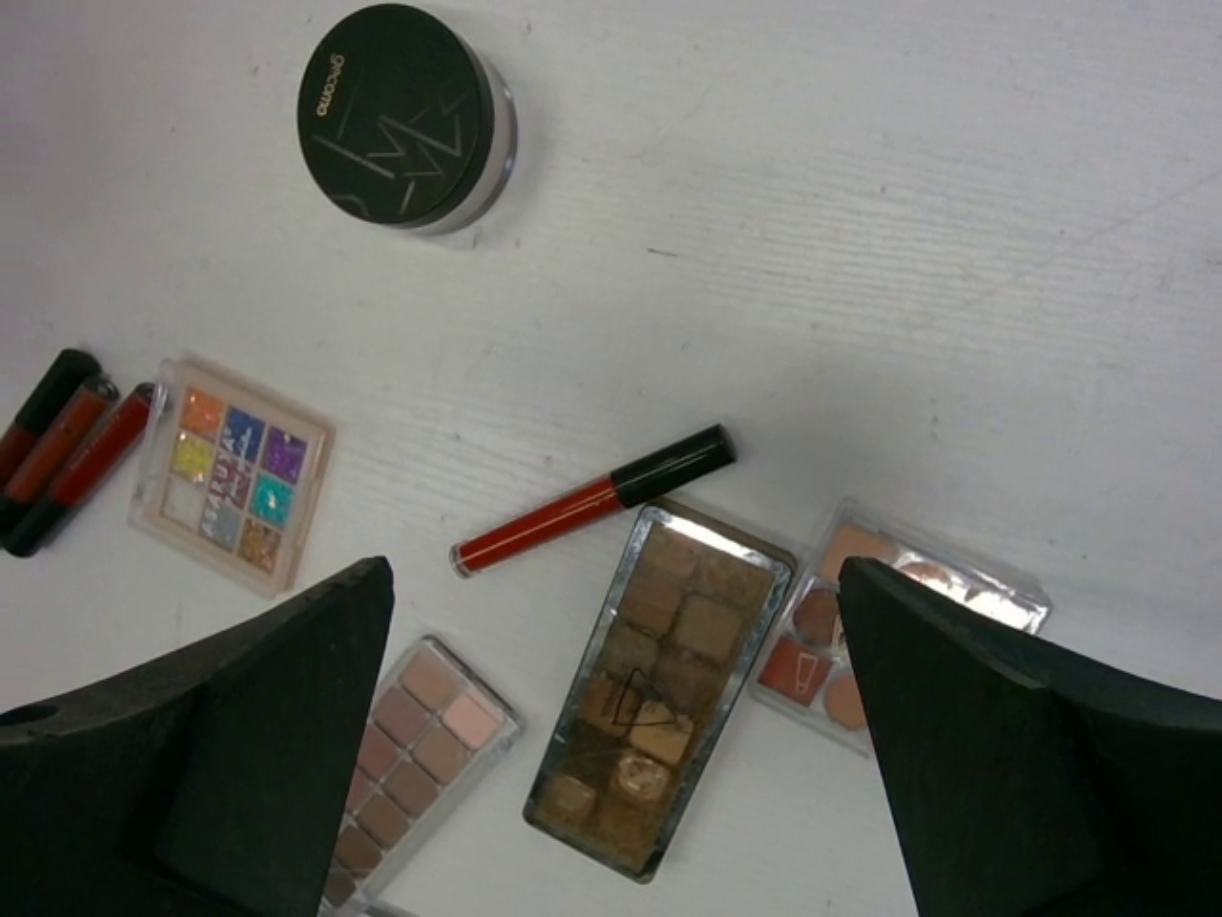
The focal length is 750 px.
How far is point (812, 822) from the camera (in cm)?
24.9
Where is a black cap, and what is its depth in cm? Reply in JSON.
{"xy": [674, 465], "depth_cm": 23.1}
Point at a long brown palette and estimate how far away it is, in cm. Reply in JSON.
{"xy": [661, 688], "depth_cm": 25.0}
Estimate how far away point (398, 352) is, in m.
0.262
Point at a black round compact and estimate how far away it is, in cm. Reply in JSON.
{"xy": [396, 117], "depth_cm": 22.0}
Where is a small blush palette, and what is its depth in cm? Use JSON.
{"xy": [818, 616], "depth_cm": 23.3}
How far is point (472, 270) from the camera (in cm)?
25.0
